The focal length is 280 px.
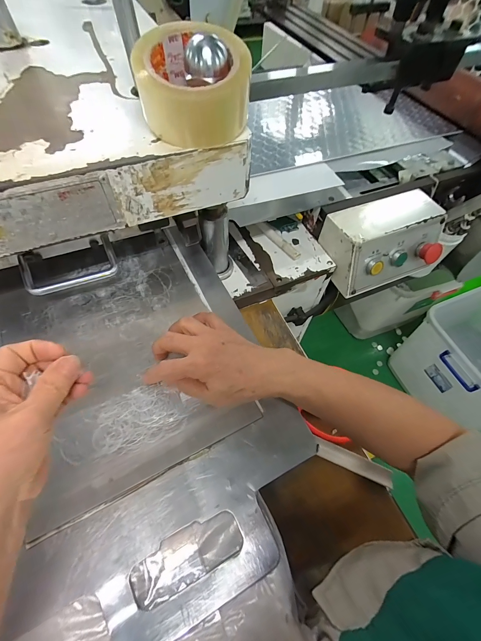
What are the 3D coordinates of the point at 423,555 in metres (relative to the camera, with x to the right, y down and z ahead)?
(0.147, 0.189, 0.229)

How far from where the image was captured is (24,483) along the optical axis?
19.2 centimetres

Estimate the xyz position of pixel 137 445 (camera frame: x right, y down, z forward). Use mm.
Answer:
(-104, 127, 290)

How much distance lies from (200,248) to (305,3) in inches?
36.38

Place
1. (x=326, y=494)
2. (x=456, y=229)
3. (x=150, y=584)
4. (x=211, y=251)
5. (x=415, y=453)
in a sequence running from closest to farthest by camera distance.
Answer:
(x=150, y=584) < (x=415, y=453) < (x=326, y=494) < (x=211, y=251) < (x=456, y=229)

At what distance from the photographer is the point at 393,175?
1.961 ft

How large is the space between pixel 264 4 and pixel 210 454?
0.937 m

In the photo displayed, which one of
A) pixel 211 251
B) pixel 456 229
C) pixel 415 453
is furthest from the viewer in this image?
pixel 456 229

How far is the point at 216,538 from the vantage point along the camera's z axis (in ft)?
0.864

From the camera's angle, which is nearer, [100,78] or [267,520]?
[267,520]

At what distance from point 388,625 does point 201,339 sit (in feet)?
0.841

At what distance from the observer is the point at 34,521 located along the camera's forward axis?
0.256 meters

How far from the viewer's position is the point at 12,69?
14.29 inches

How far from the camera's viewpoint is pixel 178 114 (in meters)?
0.267

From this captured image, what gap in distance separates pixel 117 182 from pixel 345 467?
428 millimetres

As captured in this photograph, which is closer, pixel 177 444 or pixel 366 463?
pixel 177 444

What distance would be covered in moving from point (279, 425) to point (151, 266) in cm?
27.5

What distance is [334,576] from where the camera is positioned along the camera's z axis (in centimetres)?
24.2

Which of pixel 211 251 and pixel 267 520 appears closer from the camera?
pixel 267 520

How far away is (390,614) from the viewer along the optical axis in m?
0.198

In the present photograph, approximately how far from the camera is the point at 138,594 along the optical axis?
0.241 meters

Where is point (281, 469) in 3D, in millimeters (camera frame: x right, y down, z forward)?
(42, 154, 294)

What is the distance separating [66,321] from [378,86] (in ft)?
1.897
